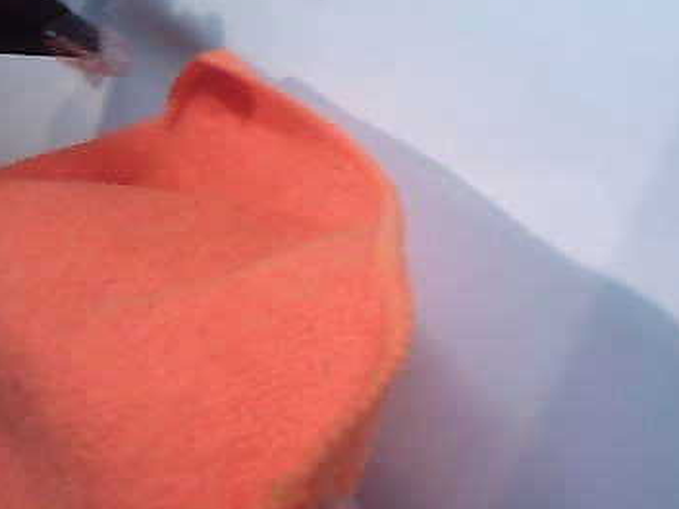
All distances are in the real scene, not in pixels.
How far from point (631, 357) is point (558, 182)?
5.6 centimetres

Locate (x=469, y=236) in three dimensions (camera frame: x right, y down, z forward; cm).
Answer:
(4.1, -0.6, 27.5)

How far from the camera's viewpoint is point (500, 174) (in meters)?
0.274

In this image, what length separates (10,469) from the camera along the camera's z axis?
5.39 inches

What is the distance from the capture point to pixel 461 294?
27.4 centimetres

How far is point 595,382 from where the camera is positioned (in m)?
0.253

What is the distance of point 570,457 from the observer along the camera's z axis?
0.829ft

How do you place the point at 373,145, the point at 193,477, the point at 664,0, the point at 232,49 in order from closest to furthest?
1. the point at 193,477
2. the point at 664,0
3. the point at 373,145
4. the point at 232,49

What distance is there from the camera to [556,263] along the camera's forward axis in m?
0.263

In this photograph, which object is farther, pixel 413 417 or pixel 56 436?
pixel 413 417

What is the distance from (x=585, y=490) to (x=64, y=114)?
241 mm

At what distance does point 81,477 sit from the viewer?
0.124 metres

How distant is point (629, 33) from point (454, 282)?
94 mm

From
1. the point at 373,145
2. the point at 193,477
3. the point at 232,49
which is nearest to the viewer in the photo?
the point at 193,477

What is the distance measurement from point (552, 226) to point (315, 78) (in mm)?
101

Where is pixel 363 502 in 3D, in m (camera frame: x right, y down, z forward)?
(0.008, 0.076, 0.277)

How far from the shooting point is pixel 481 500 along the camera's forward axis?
0.261 meters

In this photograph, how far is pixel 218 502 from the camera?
113 mm

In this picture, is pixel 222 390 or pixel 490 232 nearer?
pixel 222 390

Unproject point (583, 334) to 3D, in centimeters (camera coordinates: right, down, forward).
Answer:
(7.1, 2.3, 25.6)

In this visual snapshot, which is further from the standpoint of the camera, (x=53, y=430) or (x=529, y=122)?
(x=529, y=122)

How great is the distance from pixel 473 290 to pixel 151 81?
153 mm

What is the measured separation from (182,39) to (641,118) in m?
0.175
